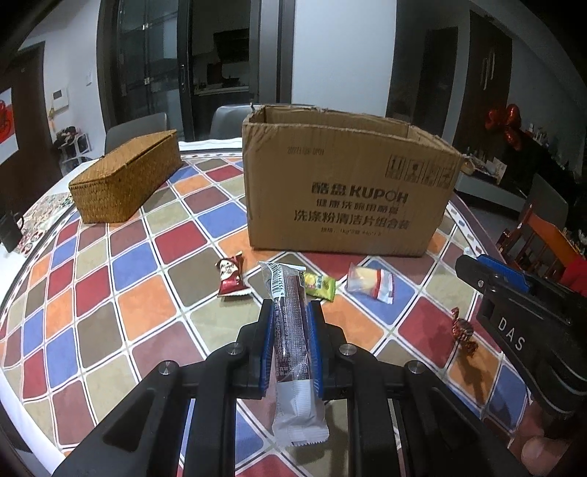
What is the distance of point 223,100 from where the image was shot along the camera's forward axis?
2.705 m

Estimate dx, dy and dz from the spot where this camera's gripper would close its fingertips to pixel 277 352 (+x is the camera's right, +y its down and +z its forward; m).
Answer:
(-0.006, 0.015, -0.030)

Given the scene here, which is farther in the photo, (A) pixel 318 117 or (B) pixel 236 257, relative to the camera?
(A) pixel 318 117

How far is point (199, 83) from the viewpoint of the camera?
2.767m

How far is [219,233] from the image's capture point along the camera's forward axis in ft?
0.981

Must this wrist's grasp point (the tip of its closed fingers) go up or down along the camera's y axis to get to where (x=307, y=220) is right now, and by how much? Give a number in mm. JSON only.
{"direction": "up", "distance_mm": 66}

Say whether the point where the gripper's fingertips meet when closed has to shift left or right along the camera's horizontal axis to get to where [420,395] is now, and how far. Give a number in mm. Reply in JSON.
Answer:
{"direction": "right", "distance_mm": 39}

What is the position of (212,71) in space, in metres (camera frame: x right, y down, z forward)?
(-1.267, -2.885, 2.654)

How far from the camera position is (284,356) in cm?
9.8

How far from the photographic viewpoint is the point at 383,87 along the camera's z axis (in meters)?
1.016

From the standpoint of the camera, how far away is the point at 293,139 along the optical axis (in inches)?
7.01

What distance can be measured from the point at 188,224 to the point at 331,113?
10.45 inches

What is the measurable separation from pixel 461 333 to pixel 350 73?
4.556 feet

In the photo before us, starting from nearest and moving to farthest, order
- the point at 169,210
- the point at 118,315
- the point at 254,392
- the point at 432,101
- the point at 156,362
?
1. the point at 254,392
2. the point at 156,362
3. the point at 118,315
4. the point at 169,210
5. the point at 432,101

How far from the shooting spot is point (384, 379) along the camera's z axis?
0.063 metres

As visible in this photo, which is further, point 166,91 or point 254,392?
point 166,91

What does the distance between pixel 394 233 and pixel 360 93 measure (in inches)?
49.82

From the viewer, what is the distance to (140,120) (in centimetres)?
67.7

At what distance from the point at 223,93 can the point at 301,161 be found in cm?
343.2

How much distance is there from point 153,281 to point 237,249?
115mm

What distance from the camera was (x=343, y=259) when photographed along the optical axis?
10.62 inches

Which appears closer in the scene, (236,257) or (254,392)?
(254,392)

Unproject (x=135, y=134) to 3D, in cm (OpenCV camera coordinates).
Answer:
(-64.9, -48.4, 69.0)

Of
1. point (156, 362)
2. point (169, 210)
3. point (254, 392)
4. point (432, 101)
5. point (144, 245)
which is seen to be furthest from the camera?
point (432, 101)

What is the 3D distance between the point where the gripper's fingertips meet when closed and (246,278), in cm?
12.4

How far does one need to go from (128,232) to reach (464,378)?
48.9 centimetres

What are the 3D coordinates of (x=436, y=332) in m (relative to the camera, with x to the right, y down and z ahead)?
(0.156, 0.088, 0.194)
